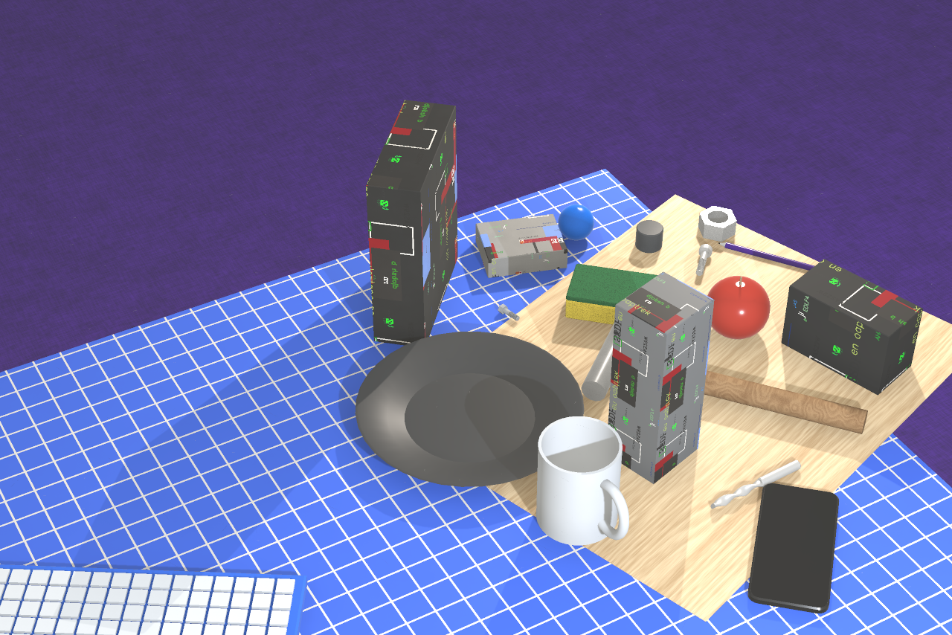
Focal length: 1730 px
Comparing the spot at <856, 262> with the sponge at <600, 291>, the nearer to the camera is the sponge at <600, 291>.
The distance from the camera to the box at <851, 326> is 1.8 metres.
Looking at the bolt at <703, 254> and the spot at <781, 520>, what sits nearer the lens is the spot at <781, 520>.
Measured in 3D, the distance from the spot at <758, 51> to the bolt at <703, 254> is 2.0 metres.
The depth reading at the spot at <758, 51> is 3.9 metres.
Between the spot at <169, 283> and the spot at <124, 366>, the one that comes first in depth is the spot at <124, 366>.
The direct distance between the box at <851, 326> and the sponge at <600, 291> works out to 0.3 metres.
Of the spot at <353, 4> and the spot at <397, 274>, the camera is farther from the spot at <353, 4>.
